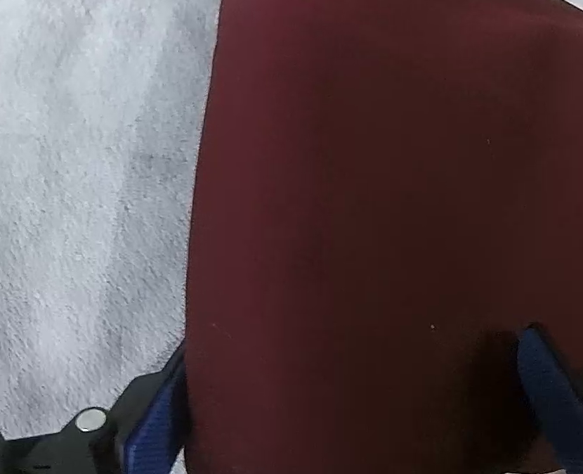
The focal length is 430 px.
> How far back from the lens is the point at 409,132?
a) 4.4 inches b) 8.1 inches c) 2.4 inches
a
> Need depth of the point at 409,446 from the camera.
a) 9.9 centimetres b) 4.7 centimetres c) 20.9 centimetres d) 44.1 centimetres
a
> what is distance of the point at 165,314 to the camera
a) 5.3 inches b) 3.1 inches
a
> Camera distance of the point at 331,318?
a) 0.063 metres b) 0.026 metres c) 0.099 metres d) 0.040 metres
c
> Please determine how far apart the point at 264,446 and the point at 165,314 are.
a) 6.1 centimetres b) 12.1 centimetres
a
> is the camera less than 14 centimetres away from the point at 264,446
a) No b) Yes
b
